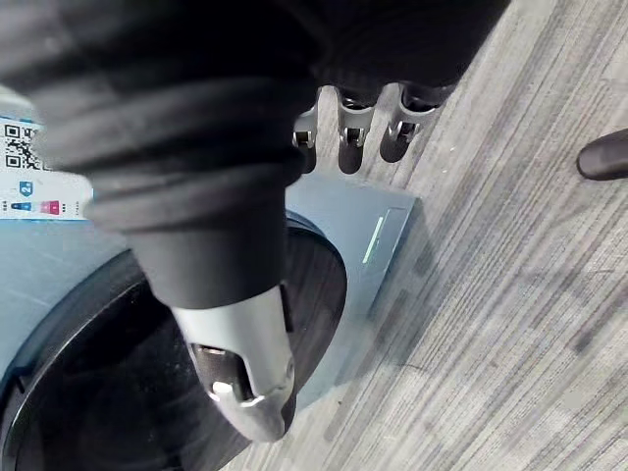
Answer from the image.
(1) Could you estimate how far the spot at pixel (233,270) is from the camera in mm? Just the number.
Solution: 61
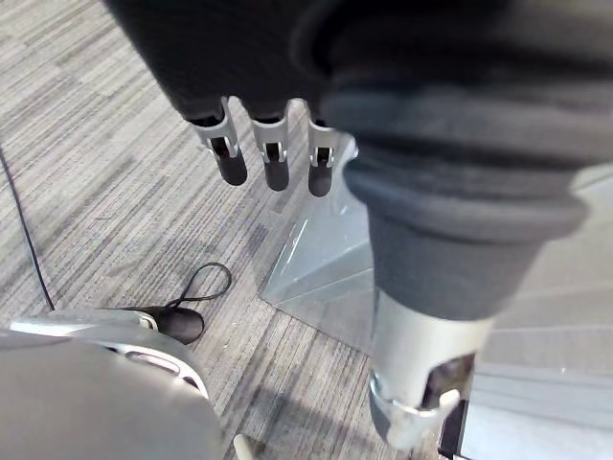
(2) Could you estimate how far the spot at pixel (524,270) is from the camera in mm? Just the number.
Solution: 78
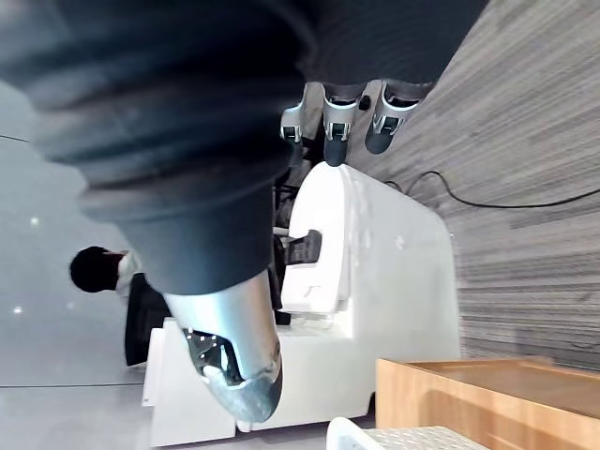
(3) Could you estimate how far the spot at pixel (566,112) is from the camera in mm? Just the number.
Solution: 613
